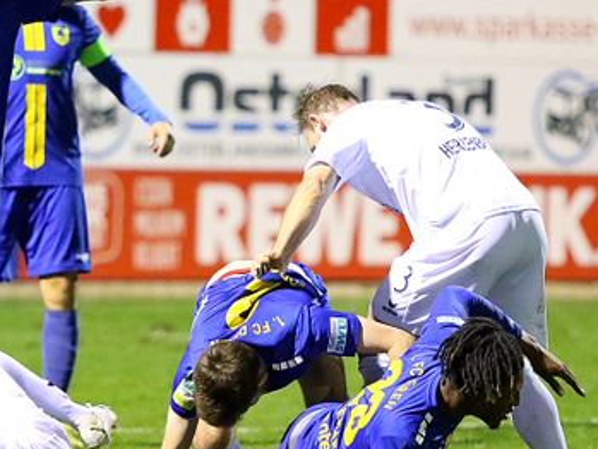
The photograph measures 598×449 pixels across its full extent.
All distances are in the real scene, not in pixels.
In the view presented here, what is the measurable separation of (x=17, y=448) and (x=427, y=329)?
1.46 meters

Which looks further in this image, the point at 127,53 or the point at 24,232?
the point at 127,53

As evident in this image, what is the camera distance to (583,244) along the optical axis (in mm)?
36503

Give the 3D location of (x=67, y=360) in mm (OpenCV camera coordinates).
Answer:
(-1125, 663, 19994)

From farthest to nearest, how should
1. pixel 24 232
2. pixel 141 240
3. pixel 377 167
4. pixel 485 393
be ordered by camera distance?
pixel 141 240 → pixel 24 232 → pixel 377 167 → pixel 485 393

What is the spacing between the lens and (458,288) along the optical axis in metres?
14.3

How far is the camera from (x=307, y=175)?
14.5 meters

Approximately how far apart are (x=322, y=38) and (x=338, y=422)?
74.2 feet

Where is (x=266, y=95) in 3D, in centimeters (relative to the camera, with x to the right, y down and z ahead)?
(-28, -113, 3593)

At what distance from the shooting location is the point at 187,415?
13.7 m

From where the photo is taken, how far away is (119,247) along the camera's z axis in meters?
35.4

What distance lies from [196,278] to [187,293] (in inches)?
8.8

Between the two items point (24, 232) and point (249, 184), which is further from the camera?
point (249, 184)

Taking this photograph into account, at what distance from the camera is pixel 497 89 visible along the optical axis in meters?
36.7

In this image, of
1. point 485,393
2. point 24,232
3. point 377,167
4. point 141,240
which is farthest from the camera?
point 141,240

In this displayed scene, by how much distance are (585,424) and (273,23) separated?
15522 mm

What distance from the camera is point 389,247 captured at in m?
35.9

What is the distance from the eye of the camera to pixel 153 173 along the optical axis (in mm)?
35392

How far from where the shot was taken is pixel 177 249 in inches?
1404

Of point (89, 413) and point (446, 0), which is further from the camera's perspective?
point (446, 0)

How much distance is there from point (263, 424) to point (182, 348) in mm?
7130

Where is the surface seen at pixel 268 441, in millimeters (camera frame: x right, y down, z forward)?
(-145, 1017, 19290)

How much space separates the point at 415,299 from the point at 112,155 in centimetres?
2044
